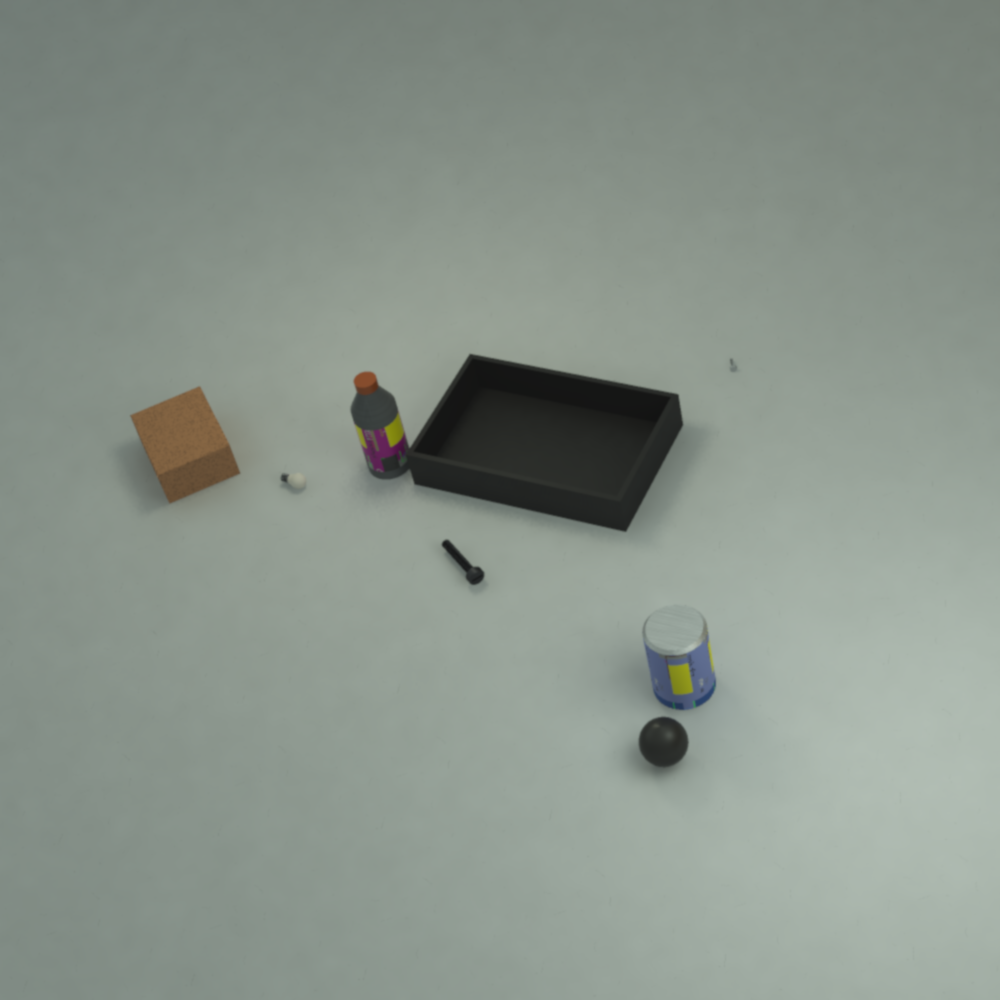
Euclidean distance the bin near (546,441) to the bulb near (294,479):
0.3 m
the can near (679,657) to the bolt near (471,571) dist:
0.4 m
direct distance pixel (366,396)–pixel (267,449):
0.2 m
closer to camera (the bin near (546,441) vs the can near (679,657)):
the can
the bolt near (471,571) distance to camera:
2.6 m
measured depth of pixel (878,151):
3.1 m
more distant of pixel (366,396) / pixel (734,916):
pixel (366,396)
